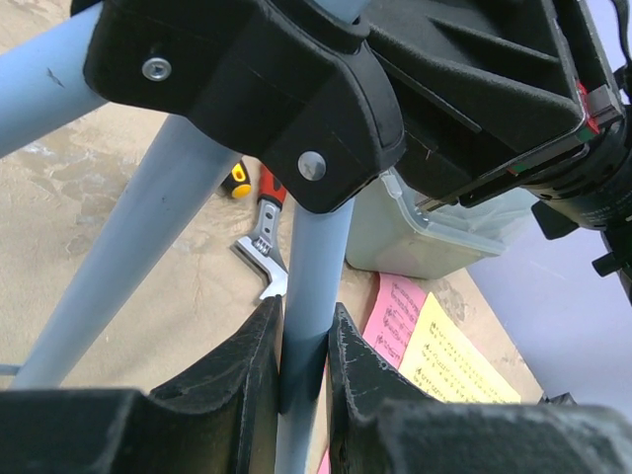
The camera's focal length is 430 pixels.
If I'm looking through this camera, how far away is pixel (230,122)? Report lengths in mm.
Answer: About 81 millimeters.
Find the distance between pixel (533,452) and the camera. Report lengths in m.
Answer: About 0.030 meters.
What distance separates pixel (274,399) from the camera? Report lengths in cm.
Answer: About 10.5 centimeters.
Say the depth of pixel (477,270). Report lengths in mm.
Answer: About 755 millimeters.
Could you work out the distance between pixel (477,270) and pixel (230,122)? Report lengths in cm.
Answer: About 74.5 centimeters.
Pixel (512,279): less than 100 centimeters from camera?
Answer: Yes.
